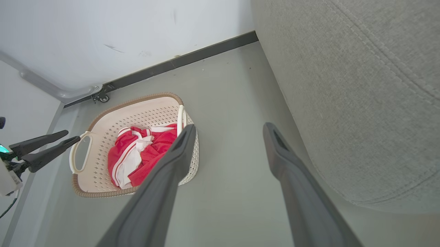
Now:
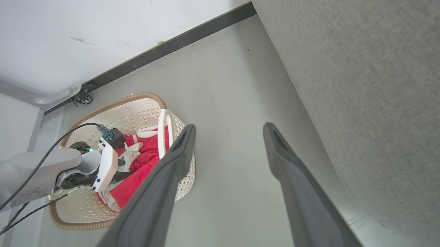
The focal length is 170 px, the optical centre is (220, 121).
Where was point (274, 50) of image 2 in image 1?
[271, 70]
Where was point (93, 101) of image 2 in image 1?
[109, 100]
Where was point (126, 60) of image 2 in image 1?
[145, 68]
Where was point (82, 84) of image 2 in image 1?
[103, 84]
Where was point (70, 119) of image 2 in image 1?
[86, 114]
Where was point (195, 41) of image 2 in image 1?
[205, 57]
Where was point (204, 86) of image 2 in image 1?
[211, 94]
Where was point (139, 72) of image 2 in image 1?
[154, 79]
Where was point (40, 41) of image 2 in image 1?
[77, 44]
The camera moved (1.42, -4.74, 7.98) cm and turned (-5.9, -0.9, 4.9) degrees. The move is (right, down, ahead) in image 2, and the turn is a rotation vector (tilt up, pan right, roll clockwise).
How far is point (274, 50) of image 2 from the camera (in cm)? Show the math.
In image 1: (271, 70)
Lens distortion: small
With the camera's turn undone = (271, 70) rotated by (5.9, 0.9, -4.9) degrees = (270, 45)
Disparity in y = 45 - 50 = -5 px, too small to triangulate
Estimated depth: about 46.1 cm
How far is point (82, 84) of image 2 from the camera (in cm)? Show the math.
In image 1: (103, 84)
Lens distortion: small
With the camera's turn undone = (103, 84) rotated by (5.9, 0.9, -4.9) degrees = (101, 76)
Disparity in x = 101 - 82 = 19 px
Pixels from centre = 101 - 220 = -119 px
Depth = (focal length * move right - pixels from centre * move ahead) / disparity = (170 * 1.42 - (-119) * 7.98) / 19 = (241.4 - (-949.62)) / 19 = 1191.02 / 19 = 62.7 cm
